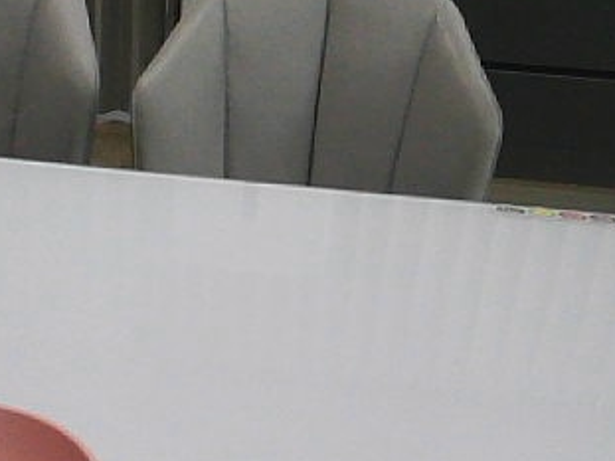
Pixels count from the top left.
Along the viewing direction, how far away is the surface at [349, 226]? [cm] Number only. 82.9
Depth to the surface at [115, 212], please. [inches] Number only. 31.6
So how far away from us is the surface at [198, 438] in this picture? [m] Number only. 0.487
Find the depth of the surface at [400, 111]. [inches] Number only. 51.7
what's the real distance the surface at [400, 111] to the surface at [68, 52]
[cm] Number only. 44.5
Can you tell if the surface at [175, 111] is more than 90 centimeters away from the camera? yes
